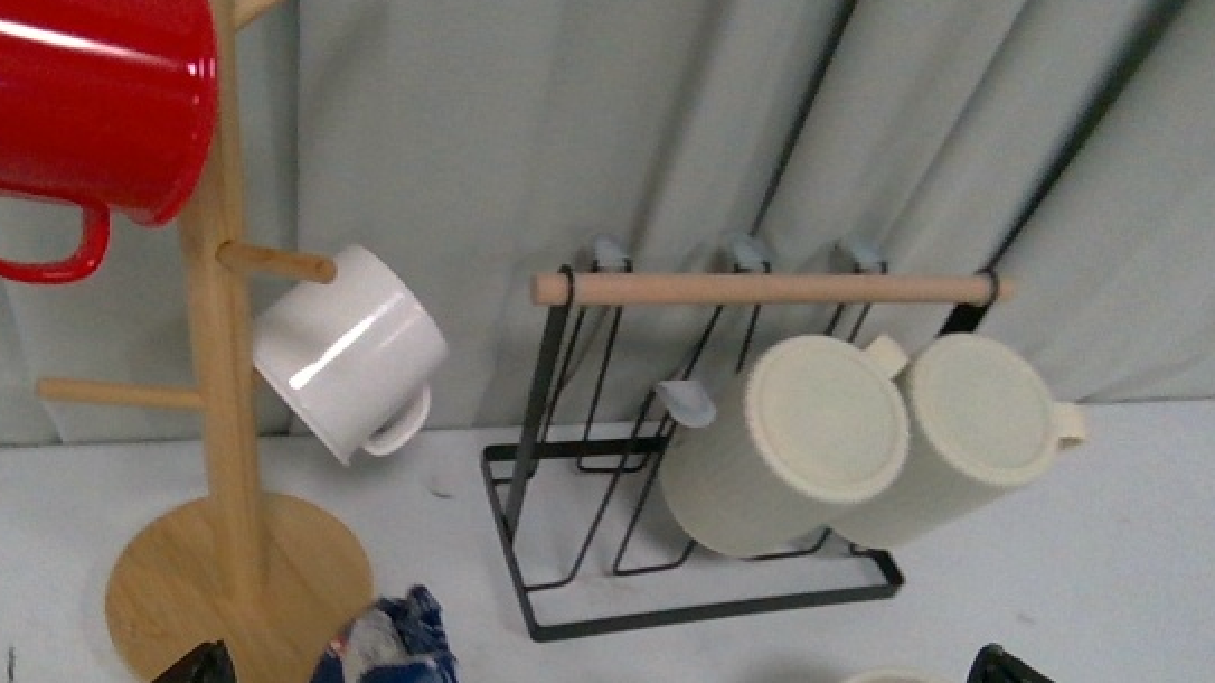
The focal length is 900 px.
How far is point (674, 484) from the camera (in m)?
0.430
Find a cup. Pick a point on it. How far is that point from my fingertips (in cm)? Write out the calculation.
Where the fingertips would meet: pixel (582, 652), depth ~ 10.2 cm
Cup: pixel (352, 348), depth ~ 35.2 cm
Forward = object depth - fingertip depth = 35.2 - 10.2 = 25.0 cm
Right of the fingertips ~ -6.9 cm
Down from the fingertips ~ -6.7 cm
Total distance = sqrt(forward**2 + right**2 + down**2) = sqrt(25.0**2 + (-6.9)**2 + (-6.7)**2) = 26.8 cm
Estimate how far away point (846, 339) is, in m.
0.460
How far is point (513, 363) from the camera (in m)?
0.508
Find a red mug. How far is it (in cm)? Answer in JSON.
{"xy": [34, 59], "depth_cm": 20.9}
